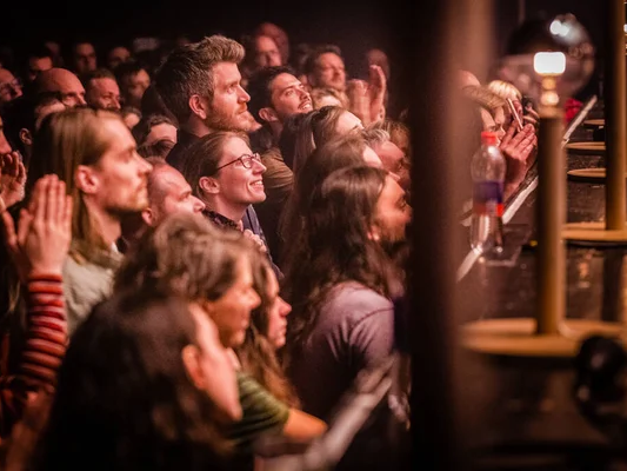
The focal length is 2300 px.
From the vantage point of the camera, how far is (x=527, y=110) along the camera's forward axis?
26.6 ft

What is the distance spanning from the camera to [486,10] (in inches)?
391

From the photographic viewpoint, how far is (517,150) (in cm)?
726

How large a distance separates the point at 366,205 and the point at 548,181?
256 centimetres

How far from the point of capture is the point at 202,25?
5012 mm

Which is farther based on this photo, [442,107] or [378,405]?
[378,405]

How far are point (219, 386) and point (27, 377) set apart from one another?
0.38m

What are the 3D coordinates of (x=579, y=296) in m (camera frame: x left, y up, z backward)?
(-0.41, -0.09, -3.58)

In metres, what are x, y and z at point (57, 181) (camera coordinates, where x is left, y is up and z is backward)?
(0.50, 0.10, -4.50)

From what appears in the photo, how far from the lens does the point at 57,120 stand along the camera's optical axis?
4.62m

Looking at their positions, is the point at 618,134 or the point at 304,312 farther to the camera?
the point at 304,312

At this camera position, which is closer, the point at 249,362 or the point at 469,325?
the point at 469,325

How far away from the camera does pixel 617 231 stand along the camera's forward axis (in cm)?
428

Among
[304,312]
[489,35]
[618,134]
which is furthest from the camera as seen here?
[489,35]

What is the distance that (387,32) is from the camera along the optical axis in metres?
5.14

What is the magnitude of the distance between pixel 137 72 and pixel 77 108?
17.5 inches

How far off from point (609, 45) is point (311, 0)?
1.15 meters

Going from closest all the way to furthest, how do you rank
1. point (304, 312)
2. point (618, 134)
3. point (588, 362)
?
point (588, 362)
point (618, 134)
point (304, 312)

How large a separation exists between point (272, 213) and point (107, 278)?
121 cm

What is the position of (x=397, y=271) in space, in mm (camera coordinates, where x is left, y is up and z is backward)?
(-200, -86, -5520)

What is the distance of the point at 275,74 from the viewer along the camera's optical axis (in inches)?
224

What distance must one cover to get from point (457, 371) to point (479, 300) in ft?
1.84

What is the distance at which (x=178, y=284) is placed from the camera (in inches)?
169
